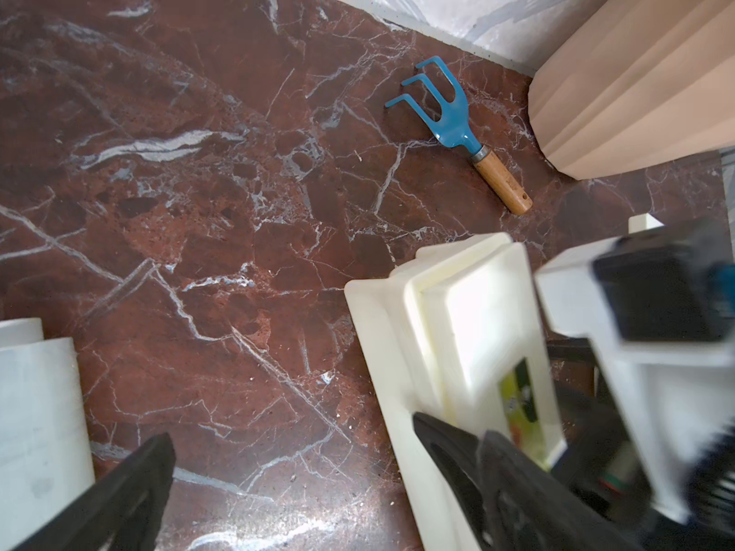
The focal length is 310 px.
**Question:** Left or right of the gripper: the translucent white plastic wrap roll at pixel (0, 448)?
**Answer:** left

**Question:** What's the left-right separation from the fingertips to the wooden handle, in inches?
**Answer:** right by 7.2

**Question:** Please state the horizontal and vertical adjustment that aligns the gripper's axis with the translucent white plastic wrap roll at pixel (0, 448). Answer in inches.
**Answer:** left by 6.4, down by 2.2

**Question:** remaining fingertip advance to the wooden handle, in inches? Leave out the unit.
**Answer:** 11.4

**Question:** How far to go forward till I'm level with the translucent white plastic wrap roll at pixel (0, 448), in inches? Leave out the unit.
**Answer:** 1.5

